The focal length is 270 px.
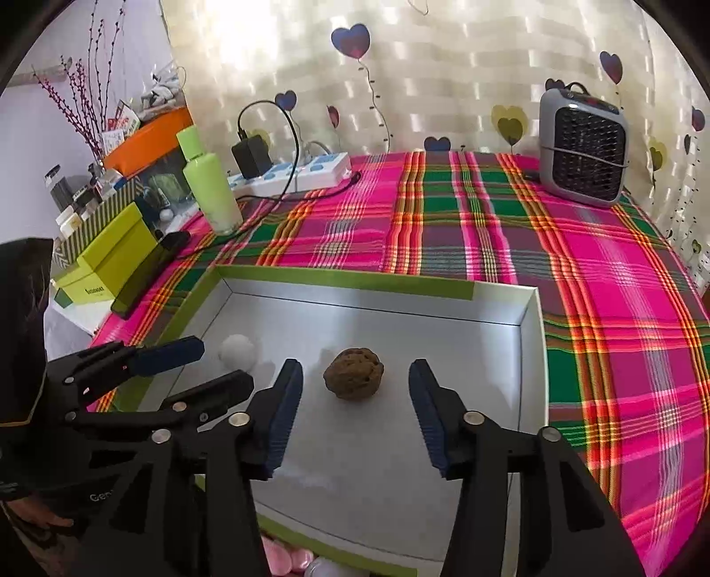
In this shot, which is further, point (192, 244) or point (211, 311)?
point (192, 244)

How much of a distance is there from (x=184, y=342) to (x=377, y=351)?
13.3cm

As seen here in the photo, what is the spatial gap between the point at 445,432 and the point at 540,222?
0.24 m

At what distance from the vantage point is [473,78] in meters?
0.30

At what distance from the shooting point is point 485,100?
0.32 metres

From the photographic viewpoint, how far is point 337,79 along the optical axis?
1.150 feet

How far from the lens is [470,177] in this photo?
0.983ft

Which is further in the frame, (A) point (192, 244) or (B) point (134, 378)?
(A) point (192, 244)

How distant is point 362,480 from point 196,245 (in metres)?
0.36

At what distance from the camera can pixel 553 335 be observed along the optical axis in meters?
0.14

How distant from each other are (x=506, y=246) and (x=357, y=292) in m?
0.13

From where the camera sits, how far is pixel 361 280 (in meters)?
0.17

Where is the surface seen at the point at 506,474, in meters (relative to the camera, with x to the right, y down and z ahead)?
(0.039, 0.045, 0.051)

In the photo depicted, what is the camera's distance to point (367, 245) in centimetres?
23.9

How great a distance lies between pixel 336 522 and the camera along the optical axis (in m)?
0.10

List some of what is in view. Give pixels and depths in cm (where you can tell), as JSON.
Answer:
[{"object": "brown walnut-like ball", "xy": [354, 374], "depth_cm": 13.3}, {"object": "black phone", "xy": [147, 275], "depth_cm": 30.0}, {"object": "grey fan heater", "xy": [581, 147]}, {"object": "pin", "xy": [238, 351], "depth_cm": 16.7}, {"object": "green bottle", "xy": [209, 187], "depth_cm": 28.1}]

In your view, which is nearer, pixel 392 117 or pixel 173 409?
pixel 173 409

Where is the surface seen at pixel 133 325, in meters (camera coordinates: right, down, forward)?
(-0.265, 0.033, 0.250)
